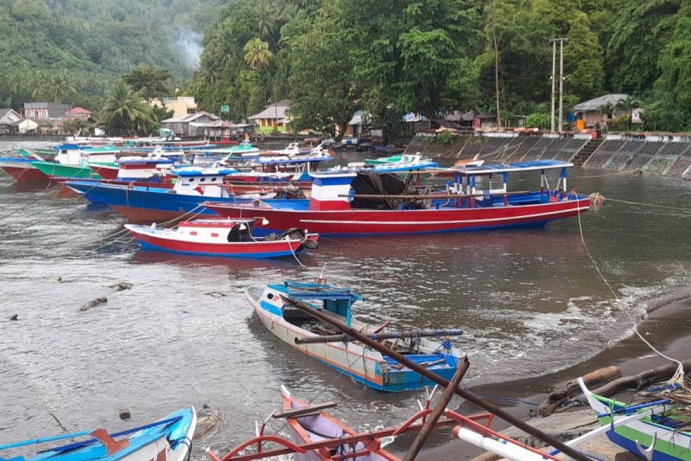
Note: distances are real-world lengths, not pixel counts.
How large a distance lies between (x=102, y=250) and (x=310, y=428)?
22554mm

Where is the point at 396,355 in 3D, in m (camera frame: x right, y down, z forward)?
(0.54, 1.31, 7.88)

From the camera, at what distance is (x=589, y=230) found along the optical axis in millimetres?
32781

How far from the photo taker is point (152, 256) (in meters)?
29.2

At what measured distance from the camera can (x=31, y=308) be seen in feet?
72.6

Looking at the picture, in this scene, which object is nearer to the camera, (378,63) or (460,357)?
(460,357)

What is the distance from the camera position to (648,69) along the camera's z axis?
62906mm

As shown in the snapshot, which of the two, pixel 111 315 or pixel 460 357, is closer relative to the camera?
pixel 460 357

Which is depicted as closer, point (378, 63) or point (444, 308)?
point (444, 308)

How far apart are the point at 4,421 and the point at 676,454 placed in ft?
38.8

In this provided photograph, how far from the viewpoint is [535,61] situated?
7131 cm

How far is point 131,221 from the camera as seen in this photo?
37719 mm

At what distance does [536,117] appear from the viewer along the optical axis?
6644 centimetres

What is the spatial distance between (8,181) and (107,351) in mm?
49221

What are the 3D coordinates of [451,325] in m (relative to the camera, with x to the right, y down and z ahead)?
(2.74, 2.47, 19.45)

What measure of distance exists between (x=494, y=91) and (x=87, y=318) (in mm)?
60604

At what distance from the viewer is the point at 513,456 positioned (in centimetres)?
728

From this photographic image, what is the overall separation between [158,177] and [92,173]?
1007 centimetres

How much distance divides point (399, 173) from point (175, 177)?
1528cm

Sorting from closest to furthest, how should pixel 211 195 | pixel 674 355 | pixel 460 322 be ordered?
1. pixel 674 355
2. pixel 460 322
3. pixel 211 195

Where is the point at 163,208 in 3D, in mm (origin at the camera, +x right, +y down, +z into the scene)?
(-9039, -1071, 37188)

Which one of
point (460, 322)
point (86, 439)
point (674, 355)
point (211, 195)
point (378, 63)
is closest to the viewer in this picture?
point (86, 439)

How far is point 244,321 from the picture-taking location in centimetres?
2039
